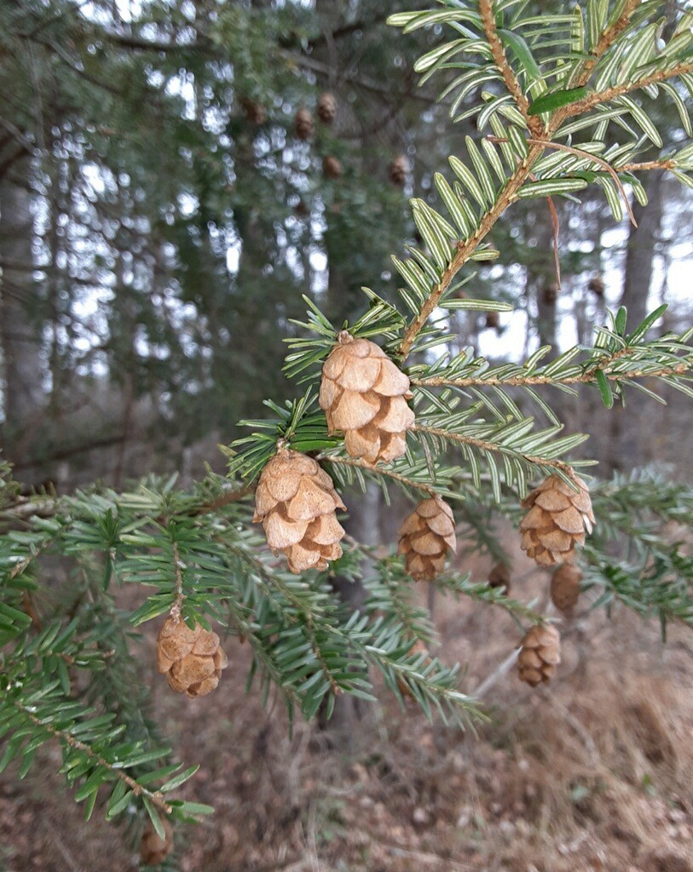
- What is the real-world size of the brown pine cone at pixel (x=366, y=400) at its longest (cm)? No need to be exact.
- roughly 2 cm
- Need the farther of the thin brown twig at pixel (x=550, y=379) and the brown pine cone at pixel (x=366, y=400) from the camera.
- the thin brown twig
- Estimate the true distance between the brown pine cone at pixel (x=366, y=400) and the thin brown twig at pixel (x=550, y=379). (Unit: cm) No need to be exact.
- roughly 4 cm
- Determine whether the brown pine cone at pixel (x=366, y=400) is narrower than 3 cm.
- yes
